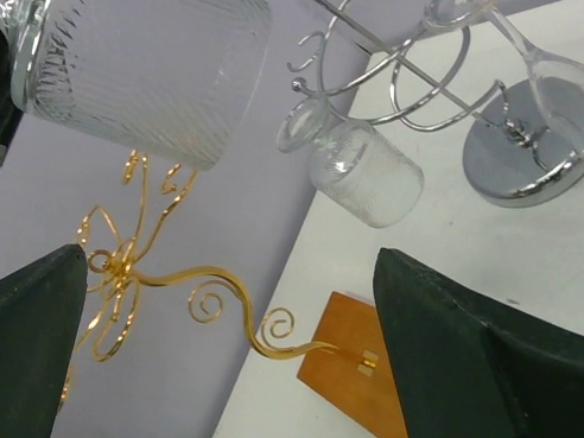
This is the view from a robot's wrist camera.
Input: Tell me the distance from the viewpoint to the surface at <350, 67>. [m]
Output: about 0.893 m
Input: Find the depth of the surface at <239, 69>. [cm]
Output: about 16.5 cm
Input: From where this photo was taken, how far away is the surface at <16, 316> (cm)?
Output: about 9.6 cm
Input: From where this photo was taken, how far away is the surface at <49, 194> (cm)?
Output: about 66.4 cm
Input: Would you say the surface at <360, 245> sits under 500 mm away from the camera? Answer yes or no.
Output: no
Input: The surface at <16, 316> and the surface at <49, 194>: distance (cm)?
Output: about 63.3 cm
